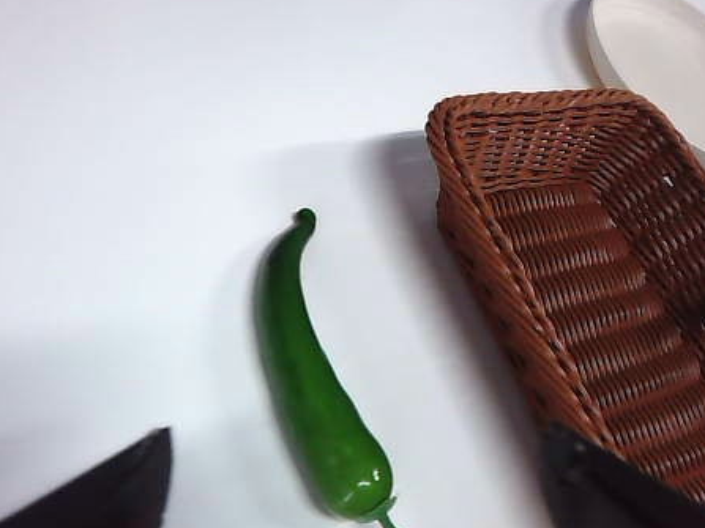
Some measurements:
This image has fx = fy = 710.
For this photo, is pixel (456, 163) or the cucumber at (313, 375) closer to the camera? The cucumber at (313, 375) sits closer.
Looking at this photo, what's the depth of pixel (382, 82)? Close to 19.2 inches.
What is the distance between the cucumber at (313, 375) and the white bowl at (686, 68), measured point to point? ~20.3 inches
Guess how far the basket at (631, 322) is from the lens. Approximately 16.8 inches.
